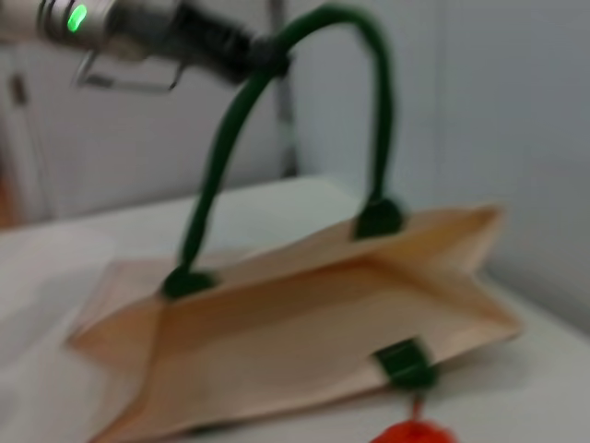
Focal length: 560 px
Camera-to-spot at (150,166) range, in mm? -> It's roughly 928 mm from the lens.
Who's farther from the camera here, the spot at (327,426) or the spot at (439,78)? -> The spot at (439,78) is deeper.
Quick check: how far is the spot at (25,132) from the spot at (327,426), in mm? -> Best guess: 662 mm.
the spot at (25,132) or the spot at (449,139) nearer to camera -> The spot at (449,139) is in front.
